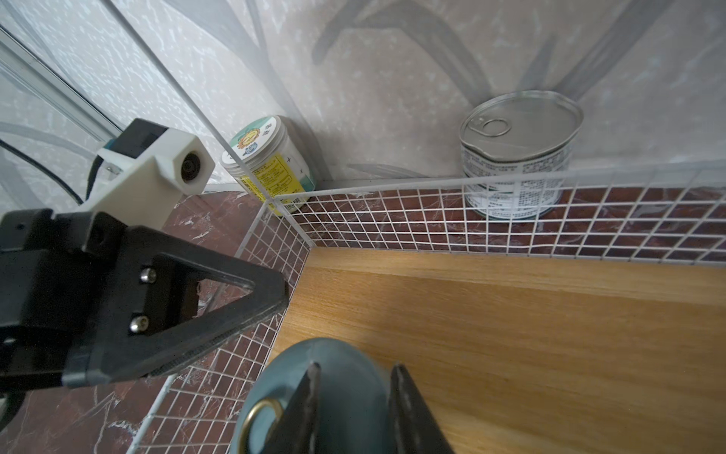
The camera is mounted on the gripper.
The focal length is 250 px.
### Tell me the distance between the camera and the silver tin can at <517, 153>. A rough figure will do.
7 inches

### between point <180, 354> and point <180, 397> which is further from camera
point <180, 397>

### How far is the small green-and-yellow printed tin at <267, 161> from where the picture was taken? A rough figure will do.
11 inches

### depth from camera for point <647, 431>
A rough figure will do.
5 inches

